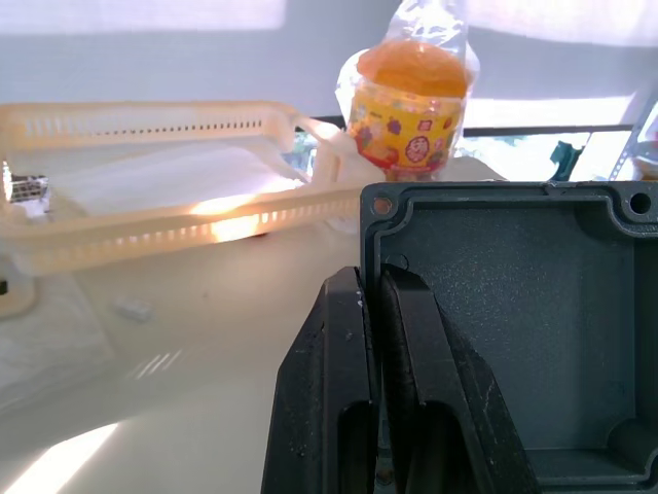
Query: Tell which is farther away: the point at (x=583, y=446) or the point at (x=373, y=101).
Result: the point at (x=373, y=101)
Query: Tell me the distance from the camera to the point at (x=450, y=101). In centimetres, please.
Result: 47.0 cm
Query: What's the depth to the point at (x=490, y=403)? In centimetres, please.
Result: 6.0 cm
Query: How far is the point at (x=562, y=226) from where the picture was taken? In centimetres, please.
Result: 10.6 cm
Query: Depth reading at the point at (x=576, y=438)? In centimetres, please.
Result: 10.6 cm
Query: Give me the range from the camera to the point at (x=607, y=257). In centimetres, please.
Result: 10.7 cm
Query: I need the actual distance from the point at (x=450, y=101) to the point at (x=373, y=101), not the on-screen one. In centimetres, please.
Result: 9.2 cm
